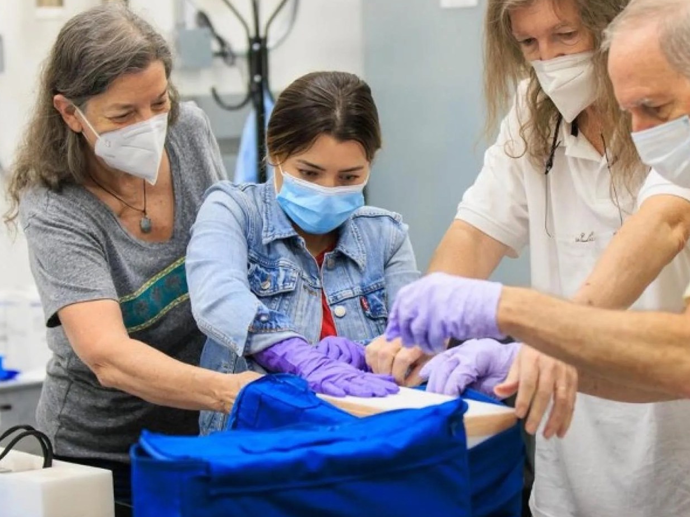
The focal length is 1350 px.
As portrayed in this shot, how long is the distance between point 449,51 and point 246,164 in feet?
2.11

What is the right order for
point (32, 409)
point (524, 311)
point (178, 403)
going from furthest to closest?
point (32, 409) > point (178, 403) > point (524, 311)

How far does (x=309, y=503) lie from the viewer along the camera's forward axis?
1.24m

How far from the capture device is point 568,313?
50.7 inches

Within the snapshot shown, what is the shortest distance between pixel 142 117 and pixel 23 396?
151 centimetres

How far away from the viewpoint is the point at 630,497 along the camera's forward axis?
176 centimetres

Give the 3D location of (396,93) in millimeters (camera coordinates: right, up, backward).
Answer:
(139, 451, -3683)

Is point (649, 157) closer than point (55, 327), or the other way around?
point (649, 157)

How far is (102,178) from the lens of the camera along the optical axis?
6.24 ft

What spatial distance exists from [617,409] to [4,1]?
8.21ft

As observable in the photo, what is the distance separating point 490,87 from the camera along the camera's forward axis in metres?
1.85

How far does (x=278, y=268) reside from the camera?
176cm

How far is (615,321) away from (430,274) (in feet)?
0.84

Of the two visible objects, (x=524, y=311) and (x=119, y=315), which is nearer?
(x=524, y=311)

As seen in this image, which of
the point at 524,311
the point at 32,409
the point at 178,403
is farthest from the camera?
the point at 32,409

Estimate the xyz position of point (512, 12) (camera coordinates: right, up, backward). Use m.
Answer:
(0.21, 0.31, -1.72)

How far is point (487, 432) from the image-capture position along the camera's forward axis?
1.38m

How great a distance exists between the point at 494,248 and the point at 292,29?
2.35m

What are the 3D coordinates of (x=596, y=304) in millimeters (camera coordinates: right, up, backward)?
(289, -53, -1549)

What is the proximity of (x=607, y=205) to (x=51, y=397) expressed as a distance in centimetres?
82

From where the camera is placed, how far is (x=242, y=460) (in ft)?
3.98

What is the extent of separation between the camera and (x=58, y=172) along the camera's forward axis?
1854mm
